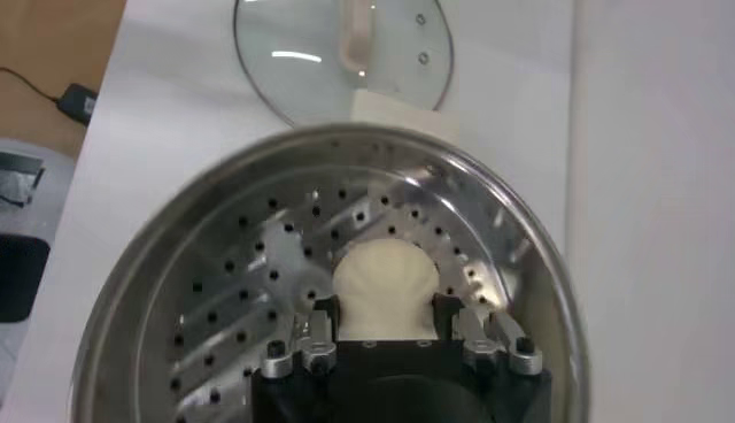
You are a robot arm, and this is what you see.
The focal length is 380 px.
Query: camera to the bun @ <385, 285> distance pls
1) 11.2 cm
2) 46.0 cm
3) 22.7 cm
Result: 3) 22.7 cm
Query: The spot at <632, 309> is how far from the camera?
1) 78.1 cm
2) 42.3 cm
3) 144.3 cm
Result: 2) 42.3 cm
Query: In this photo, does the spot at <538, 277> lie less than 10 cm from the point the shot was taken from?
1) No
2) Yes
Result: 1) No
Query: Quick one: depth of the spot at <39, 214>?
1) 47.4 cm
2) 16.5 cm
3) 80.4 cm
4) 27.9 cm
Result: 3) 80.4 cm
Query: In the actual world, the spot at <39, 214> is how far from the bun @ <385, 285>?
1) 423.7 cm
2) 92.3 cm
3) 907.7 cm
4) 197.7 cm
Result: 2) 92.3 cm
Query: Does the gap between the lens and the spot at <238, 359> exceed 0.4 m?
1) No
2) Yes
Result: 1) No
